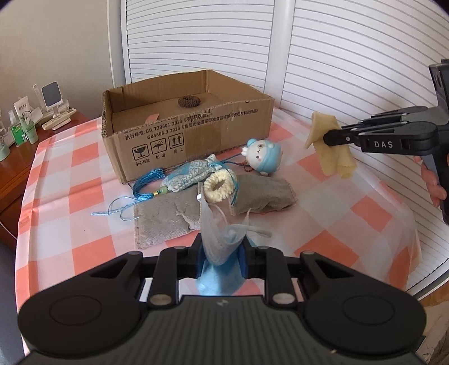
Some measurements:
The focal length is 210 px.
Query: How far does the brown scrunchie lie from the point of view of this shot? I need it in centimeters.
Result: Roughly 42.3 cm.
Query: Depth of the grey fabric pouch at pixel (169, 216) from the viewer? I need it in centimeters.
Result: Roughly 21.0 cm.
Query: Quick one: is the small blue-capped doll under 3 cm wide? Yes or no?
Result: No.
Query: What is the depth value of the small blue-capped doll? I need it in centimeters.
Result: Looks like 26.5 cm.
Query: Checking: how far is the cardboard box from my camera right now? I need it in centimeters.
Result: 27.7 cm or so.
